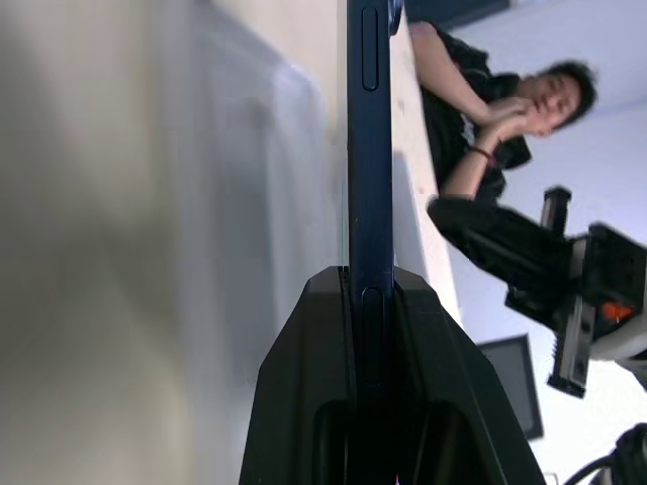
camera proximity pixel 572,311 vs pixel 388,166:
pixel 388,166
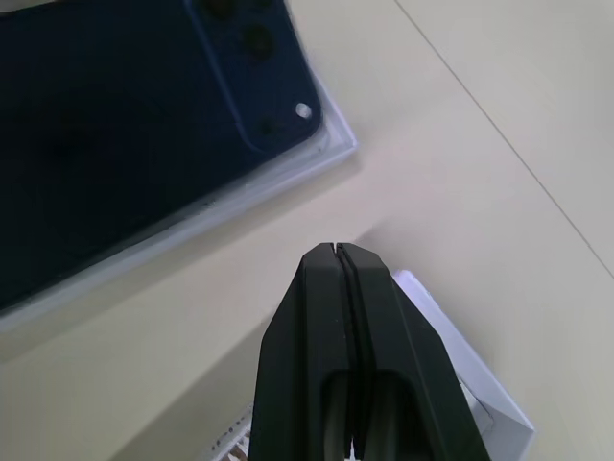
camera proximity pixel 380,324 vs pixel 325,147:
pixel 380,324
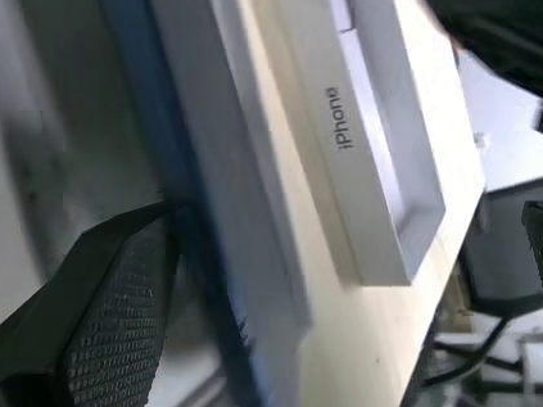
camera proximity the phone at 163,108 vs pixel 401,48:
the phone at 163,108
